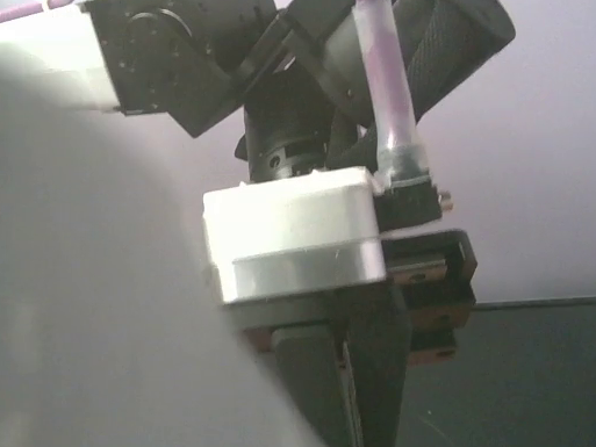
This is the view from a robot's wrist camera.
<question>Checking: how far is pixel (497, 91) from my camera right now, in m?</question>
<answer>0.602 m.</answer>
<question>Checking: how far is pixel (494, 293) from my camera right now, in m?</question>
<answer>0.736 m.</answer>
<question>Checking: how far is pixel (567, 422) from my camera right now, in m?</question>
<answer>0.499 m.</answer>
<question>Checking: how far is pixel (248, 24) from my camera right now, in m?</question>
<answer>0.236 m.</answer>
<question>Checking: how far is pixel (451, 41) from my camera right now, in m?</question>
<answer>0.194 m.</answer>
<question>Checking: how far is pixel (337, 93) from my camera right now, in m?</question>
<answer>0.206 m.</answer>
